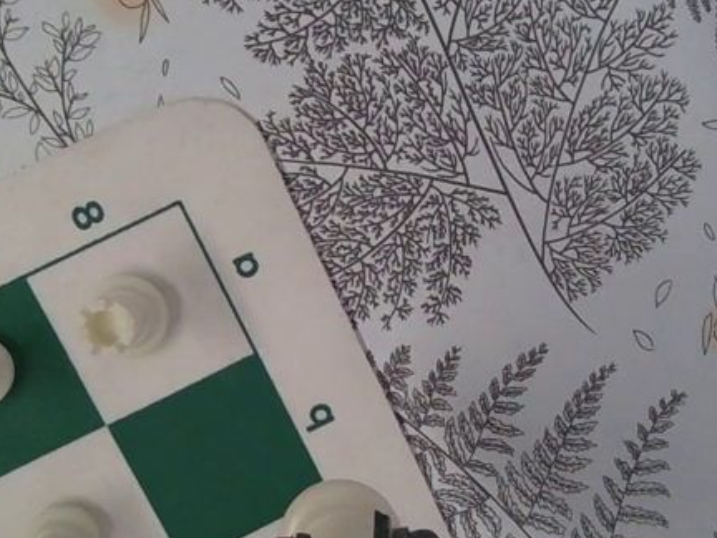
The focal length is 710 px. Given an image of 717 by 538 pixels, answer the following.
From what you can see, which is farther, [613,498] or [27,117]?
[613,498]

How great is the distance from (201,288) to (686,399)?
0.119 metres

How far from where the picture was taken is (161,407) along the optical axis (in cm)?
15.5

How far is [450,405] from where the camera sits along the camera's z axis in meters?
0.166

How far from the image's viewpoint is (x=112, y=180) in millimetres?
153

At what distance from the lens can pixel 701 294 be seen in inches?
6.84

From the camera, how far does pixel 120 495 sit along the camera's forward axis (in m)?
0.154

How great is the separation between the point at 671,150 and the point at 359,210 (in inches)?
2.98

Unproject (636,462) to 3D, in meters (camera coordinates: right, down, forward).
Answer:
(0.068, 0.047, 0.172)

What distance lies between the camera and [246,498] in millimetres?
158

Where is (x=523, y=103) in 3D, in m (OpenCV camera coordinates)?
(0.037, -0.037, 0.166)

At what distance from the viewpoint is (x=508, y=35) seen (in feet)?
0.543

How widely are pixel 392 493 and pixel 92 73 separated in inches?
4.50

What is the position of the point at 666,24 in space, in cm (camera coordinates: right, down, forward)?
(7.1, -5.6, 17.1)

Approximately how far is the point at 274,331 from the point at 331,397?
0.065ft

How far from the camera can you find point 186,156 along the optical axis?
15.5cm

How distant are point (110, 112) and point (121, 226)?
2.5cm

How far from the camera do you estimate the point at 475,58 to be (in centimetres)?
16.5

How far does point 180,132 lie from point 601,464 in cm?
12.5
